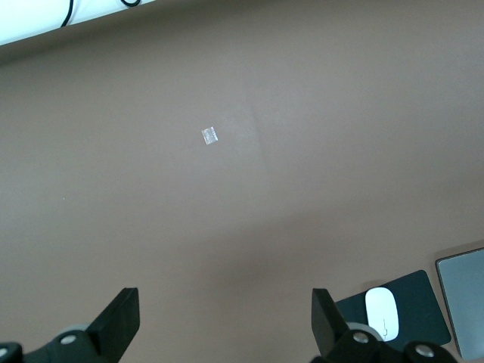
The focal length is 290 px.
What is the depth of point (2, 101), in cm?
58.9
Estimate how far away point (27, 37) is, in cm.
58.0
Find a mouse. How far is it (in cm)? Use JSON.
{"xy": [382, 313], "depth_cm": 57.6}
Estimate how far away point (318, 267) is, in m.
0.590
